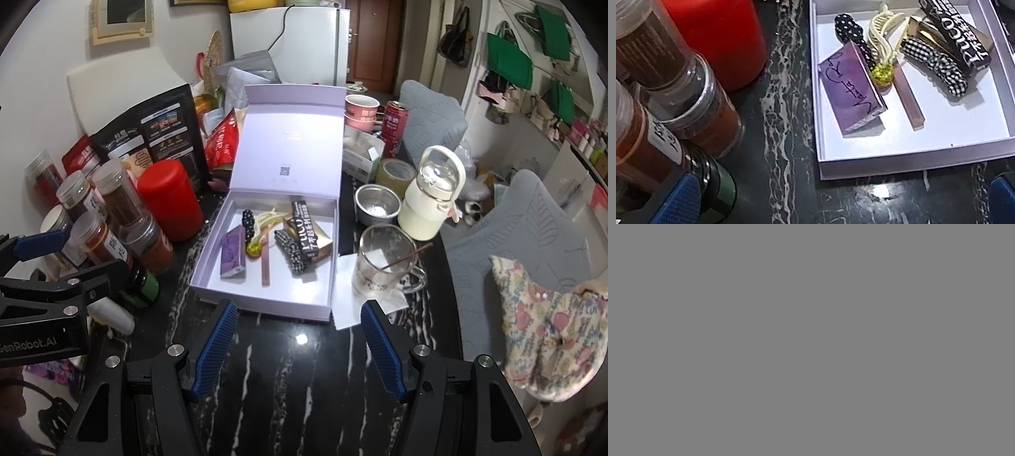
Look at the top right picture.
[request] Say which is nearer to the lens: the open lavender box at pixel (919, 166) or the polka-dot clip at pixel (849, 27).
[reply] open lavender box
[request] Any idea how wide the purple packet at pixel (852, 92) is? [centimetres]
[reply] 5.3
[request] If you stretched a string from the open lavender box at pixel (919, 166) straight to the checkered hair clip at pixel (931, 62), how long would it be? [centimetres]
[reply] 12.2
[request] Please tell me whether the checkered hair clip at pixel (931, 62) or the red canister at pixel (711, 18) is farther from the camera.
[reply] checkered hair clip
